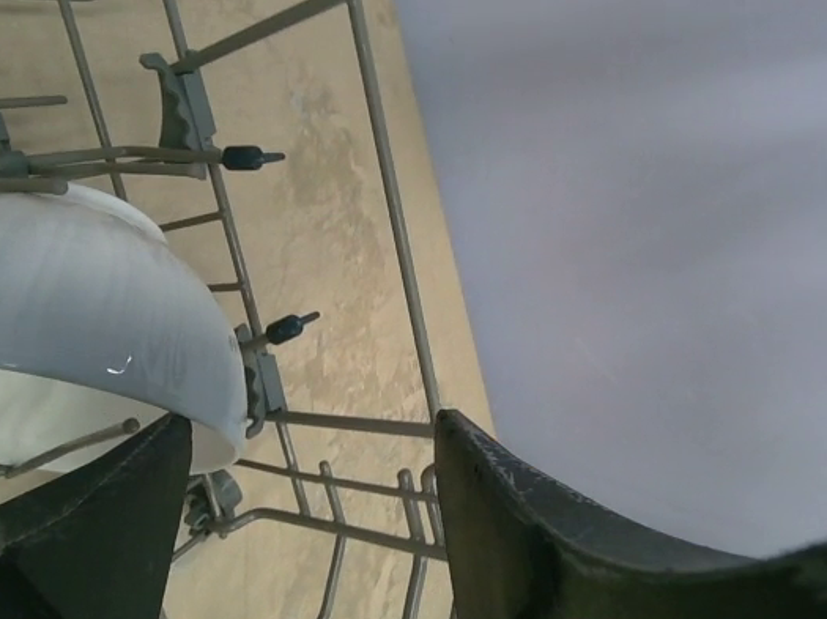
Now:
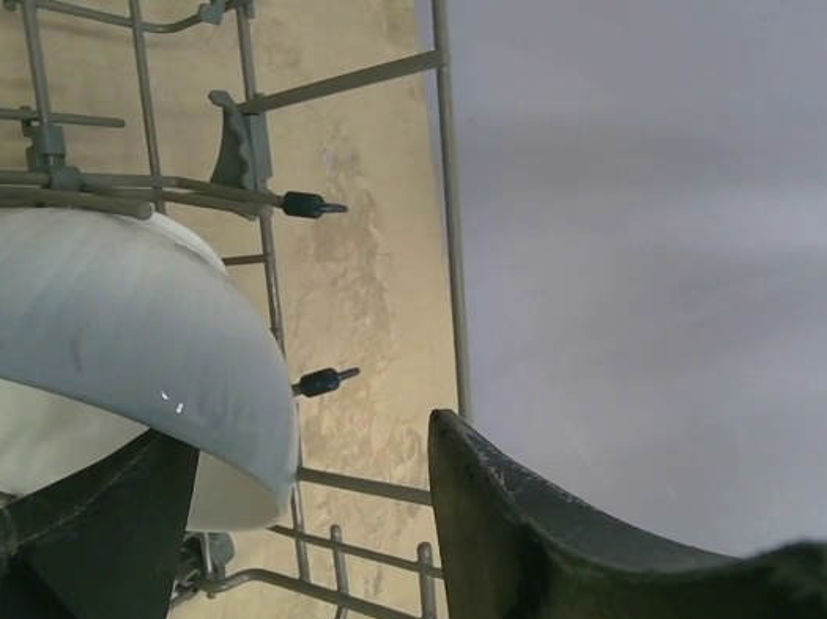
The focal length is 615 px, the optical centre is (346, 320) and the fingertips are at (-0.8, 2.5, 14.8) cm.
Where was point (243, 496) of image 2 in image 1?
[208, 443]
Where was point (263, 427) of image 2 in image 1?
[198, 377]
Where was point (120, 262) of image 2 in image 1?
[29, 239]
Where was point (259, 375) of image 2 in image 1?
[188, 330]
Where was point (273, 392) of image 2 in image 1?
[206, 344]
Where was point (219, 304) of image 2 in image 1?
[137, 267]
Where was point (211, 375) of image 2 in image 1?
[134, 335]
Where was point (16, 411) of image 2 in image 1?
[0, 387]
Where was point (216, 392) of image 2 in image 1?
[142, 350]
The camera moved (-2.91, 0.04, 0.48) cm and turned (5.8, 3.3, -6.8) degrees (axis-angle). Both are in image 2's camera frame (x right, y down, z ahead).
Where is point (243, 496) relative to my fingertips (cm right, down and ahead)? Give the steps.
Same point in image 1: (208, 443)
Lens distortion: small
With the camera's turn undone = (208, 443) rotated by (-5.8, -3.3, 6.8) degrees = (148, 491)
Parallax in x = 148 − 243 = -95 px
Pixels from centre = 148 − 346 = -198 px
Depth = (focal length × move right − pixels from centre × move ahead) / parallax = (615 × (-2.91) − (-198) × 0.48) / (-95) = (-1789.65 − (-95.04)) / (-95) = -1694.61 / (-95) = 17.8 cm
Right of the camera = (x − centre x) × depth / focal length = (243 − 346) × 17.8 / 615 = -3.0 cm
Down from the camera = (y − centre y) × depth / focal length = (496 − 320) × 17.8 / 615 = 5.1 cm
Offset = (right, down, depth) − fingertips = (-3.0, 5.1, 17.8) − (-0.8, 2.5, 14.8) = (-2.2, 2.6, 3.0) cm
Between the fingers? no
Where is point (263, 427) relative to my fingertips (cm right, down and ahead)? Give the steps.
Same point in image 1: (198, 377)
Lens distortion: small
With the camera's turn undone = (198, 377) rotated by (-5.8, -3.3, 6.8) degrees = (148, 421)
Parallax in x = 148 − 263 = -115 px
Pixels from centre = 148 − 346 = -198 px
Depth = (focal length × move right − pixels from centre × move ahead) / parallax = (615 × (-2.91) − (-198) × 0.48) / (-115) = (-1789.65 − (-95.04)) / (-115) = -1694.61 / (-115) = 14.7 cm
Right of the camera = (x − centre x) × depth / focal length = (263 − 346) × 14.7 / 615 = -2.0 cm
Down from the camera = (y − centre y) × depth / focal length = (427 − 320) × 14.7 / 615 = 2.6 cm
Offset = (right, down, depth) − fingertips = (-2.0, 2.6, 14.7) − (-0.8, 2.5, 14.8) = (-1.2, 0.1, -0.1) cm
Between the fingers? yes
